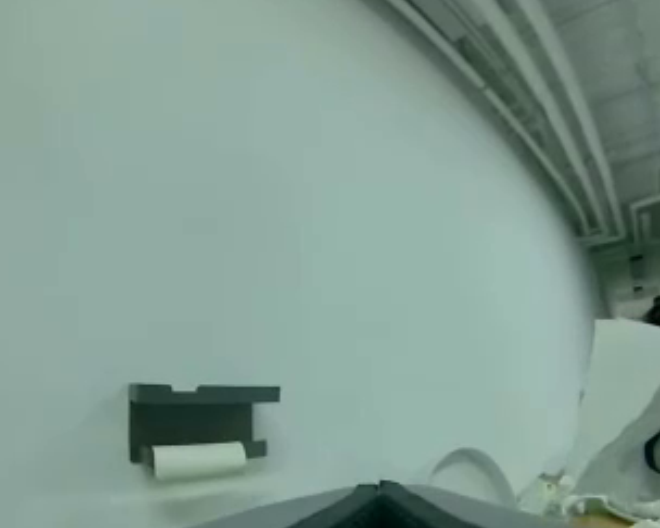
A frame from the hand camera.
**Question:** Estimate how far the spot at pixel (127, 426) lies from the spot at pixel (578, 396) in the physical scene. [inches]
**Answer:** 99.2 inches

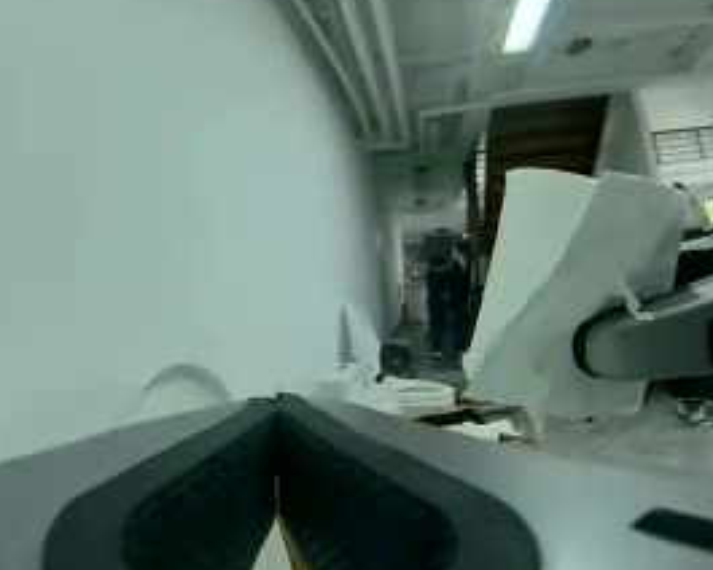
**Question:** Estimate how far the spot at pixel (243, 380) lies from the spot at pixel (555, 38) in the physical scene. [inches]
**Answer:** 125.7 inches

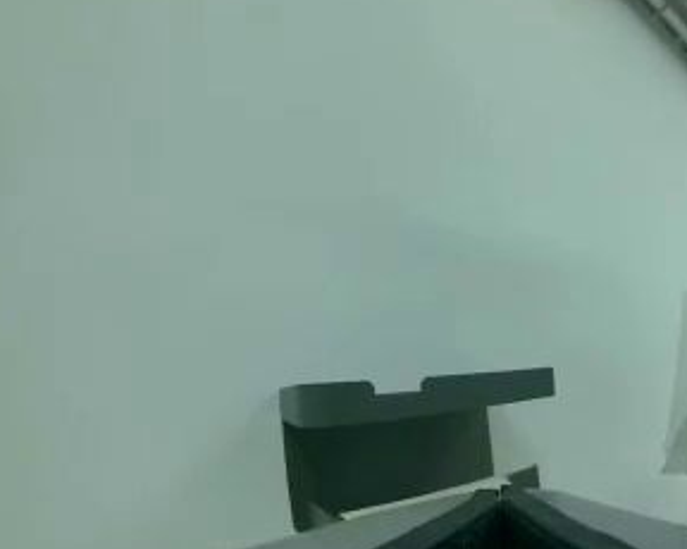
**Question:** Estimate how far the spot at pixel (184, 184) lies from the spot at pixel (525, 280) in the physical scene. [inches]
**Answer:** 12.8 inches

